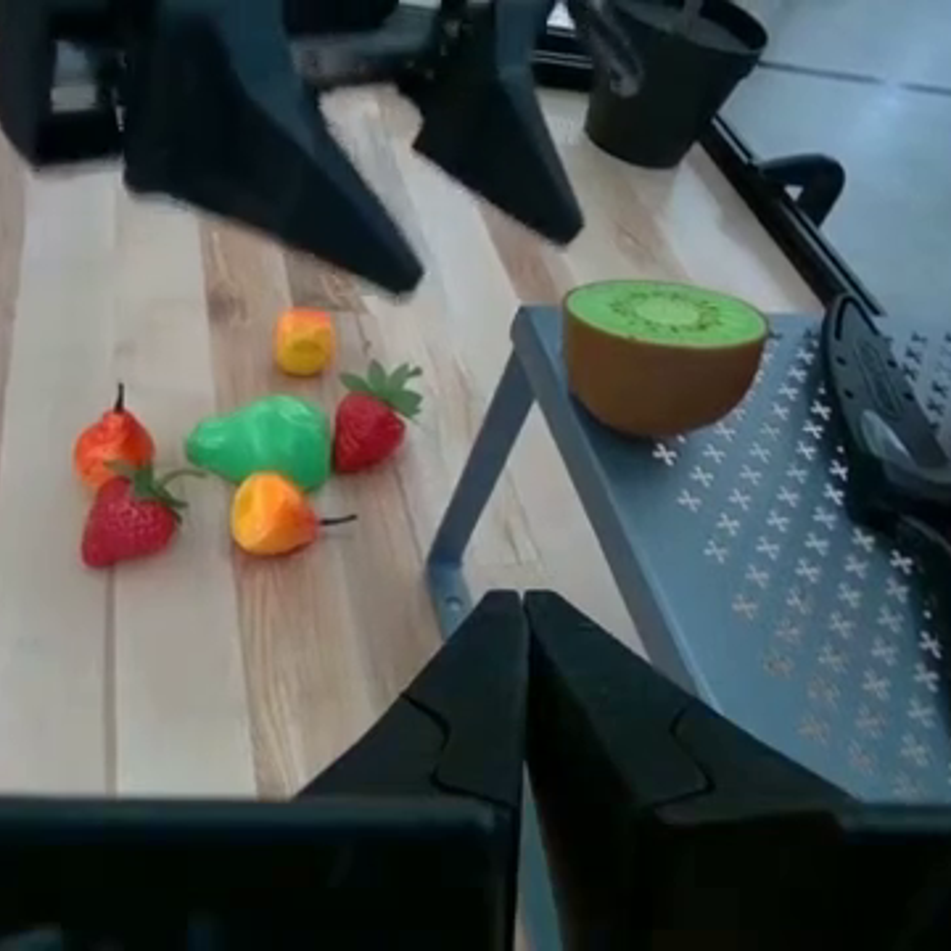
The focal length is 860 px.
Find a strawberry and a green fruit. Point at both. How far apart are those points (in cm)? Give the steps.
Strawberry: pixel (373, 410), depth ≈ 37.3 cm
Green fruit: pixel (268, 437), depth ≈ 35.9 cm
Offset in the image plane ≈ 4.5 cm
Depth offset = 37.3 - 35.9 = 1.4 cm
Total distance = √(offset in the image plane² + depth offset²) = √(4.5² + 1.4²) = 4.7 cm
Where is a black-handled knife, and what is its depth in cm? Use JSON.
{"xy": [912, 497], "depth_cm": 22.5}
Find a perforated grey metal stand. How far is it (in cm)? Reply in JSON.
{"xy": [772, 598], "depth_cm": 20.8}
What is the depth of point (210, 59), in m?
0.196
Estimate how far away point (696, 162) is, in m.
0.672
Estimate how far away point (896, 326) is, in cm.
30.2
